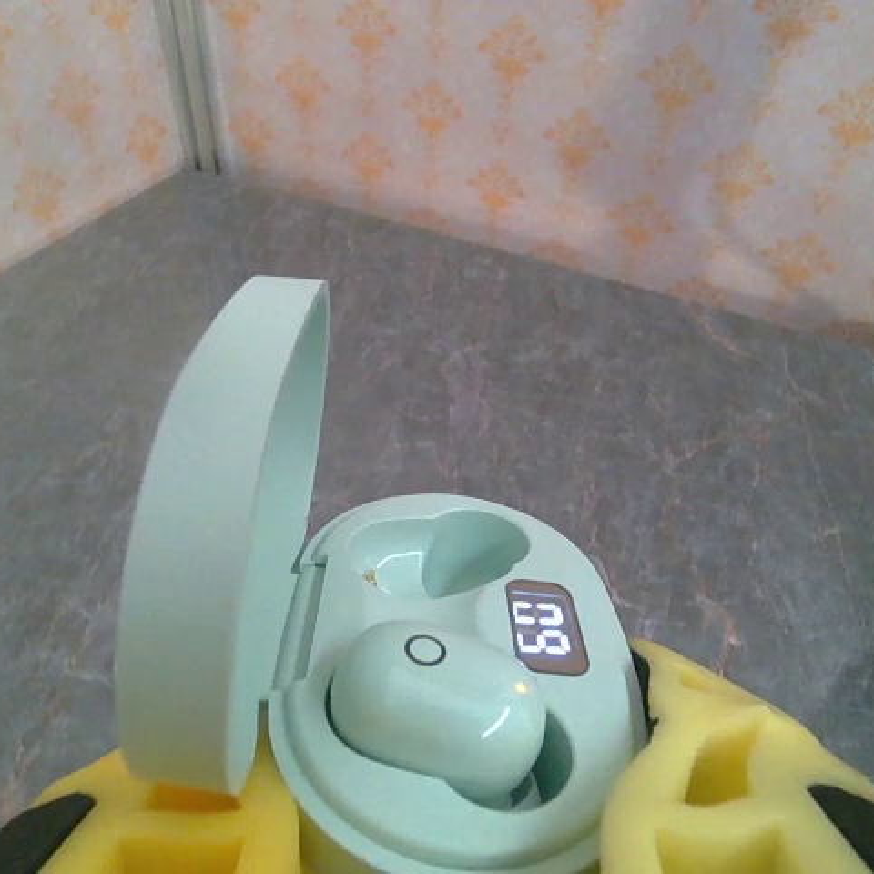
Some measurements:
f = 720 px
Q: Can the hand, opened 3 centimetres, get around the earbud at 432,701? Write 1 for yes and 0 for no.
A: 1
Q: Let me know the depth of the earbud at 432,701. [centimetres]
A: 6.6
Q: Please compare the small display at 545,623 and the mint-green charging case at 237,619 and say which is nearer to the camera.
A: mint-green charging case
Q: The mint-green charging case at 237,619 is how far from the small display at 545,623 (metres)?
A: 0.040
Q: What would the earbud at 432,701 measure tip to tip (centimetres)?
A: 2.1
